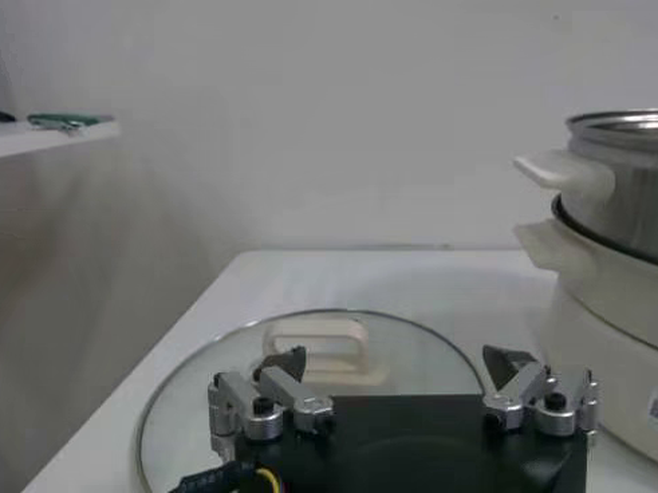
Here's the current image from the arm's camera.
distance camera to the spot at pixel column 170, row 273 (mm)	761
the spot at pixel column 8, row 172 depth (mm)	735
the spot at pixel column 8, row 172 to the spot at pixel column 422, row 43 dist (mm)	660
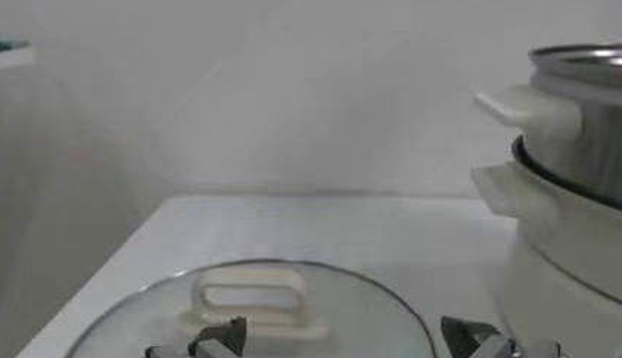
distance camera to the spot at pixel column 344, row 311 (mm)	419
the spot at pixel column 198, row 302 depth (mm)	354
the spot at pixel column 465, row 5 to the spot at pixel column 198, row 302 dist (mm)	478
